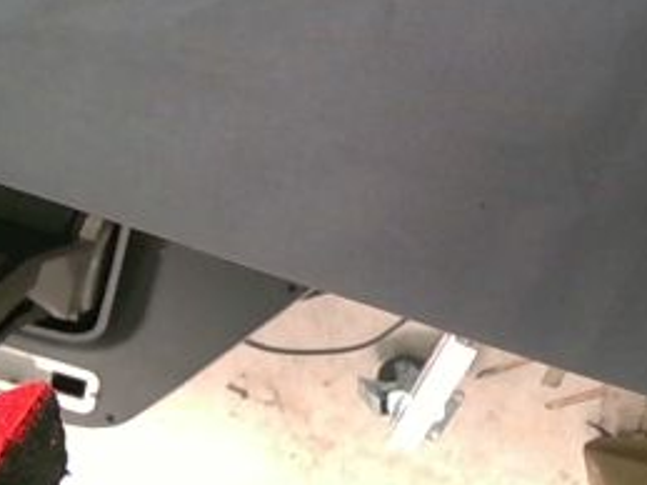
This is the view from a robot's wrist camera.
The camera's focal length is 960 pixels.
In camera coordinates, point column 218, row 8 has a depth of 24.7 cm.
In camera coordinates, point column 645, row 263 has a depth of 27.0 cm.
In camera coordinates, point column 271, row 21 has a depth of 24.7 cm.
